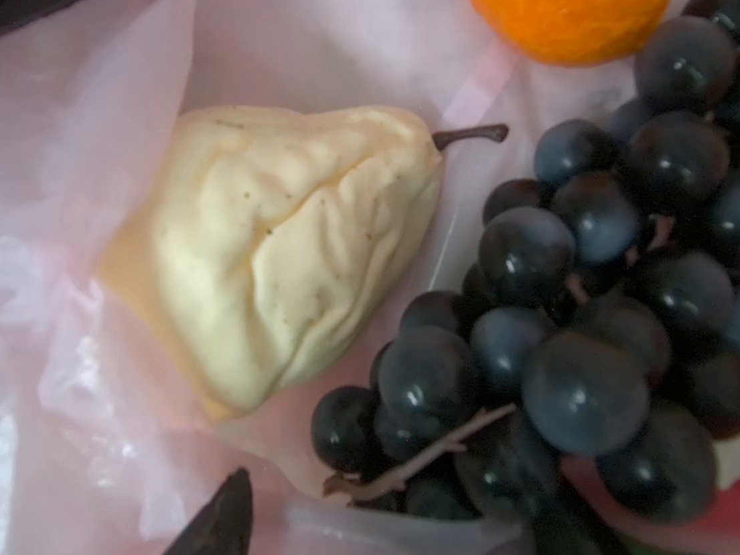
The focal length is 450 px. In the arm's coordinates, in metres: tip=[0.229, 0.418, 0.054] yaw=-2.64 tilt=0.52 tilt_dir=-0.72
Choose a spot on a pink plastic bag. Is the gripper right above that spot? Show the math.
Pink plastic bag: pixel (2, 478)
Going straight down, the gripper lands at: (388, 499)
Offset right in the image ≈ -0.068 m
Offset up in the image ≈ 0.010 m
Image right, in the arm's axes = (cos(yaw), sin(yaw)) = (cos(-2.64), sin(-2.64)) = (-0.877, -0.481)
Image up, in the arm's axes = (-sin(yaw), cos(yaw)) = (0.481, -0.877)
Move = offset right * image right + offset up * image up = -0.068 * (-0.877, -0.481) + 0.010 * (0.481, -0.877) = (0.064, 0.024) m
New position = tip + move = (0.229, 0.418) + (0.064, 0.024) = (0.293, 0.442) m
Length of the move = sqrt(0.064^2 + 0.024^2) = 0.068 m
Lined up (within 0.02 m)? 0.068 >= 0.02, so no
